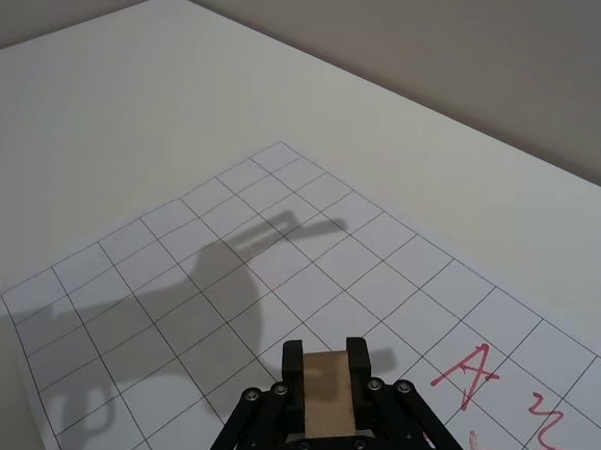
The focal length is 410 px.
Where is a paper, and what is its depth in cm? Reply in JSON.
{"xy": [147, 329], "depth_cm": 22.2}
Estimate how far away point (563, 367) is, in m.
0.186
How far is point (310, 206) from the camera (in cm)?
26.1
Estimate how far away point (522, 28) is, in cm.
27.0
